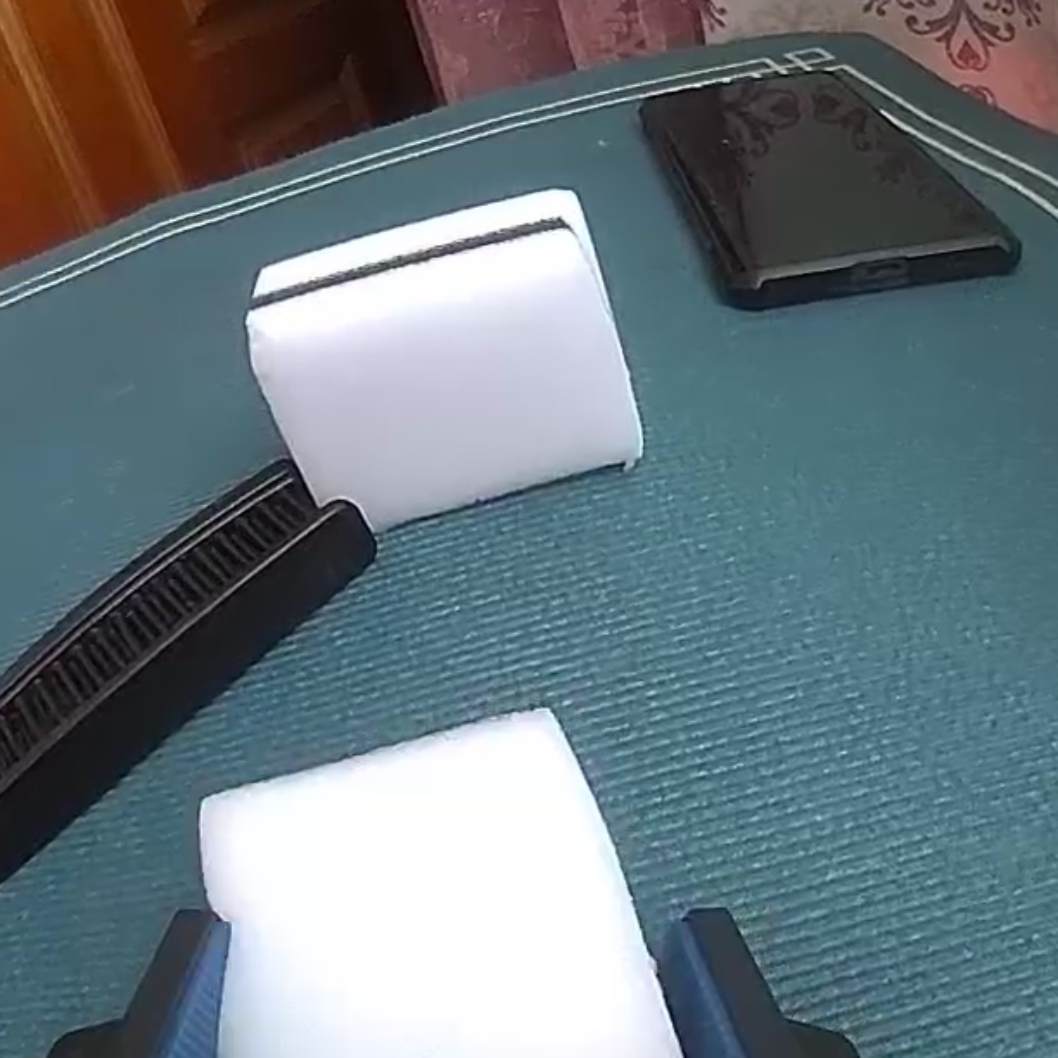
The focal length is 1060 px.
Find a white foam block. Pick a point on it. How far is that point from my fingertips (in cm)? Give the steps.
Where the fingertips would meet: pixel (449, 955), depth ≈ 12.9 cm
White foam block: pixel (436, 365), depth ≈ 17.1 cm
Forward = object depth - fingertip depth = 17.1 - 12.9 = 4.2 cm
Right of the fingertips ≈ -0.2 cm
Down from the fingertips ≈ -8.6 cm
Distance = √(forward² + right² + down²) = √(4.2² + (-0.2)² + (-8.6)²) = 9.6 cm
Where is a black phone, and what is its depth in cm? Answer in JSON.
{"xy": [809, 201], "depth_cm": 25.2}
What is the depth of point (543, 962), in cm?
10.8
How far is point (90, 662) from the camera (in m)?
0.182
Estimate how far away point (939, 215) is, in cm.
23.2
